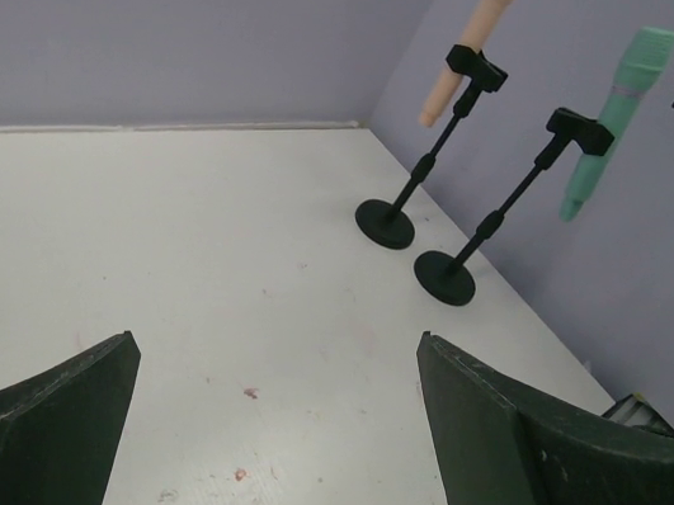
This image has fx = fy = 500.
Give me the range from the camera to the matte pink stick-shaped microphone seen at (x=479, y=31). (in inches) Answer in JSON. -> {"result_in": 25.5}
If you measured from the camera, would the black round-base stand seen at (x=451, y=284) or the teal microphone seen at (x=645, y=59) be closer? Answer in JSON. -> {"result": "teal microphone"}
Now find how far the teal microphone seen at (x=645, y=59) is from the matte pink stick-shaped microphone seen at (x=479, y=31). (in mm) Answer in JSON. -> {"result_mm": 198}
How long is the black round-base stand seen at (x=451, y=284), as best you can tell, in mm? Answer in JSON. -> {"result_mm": 106}
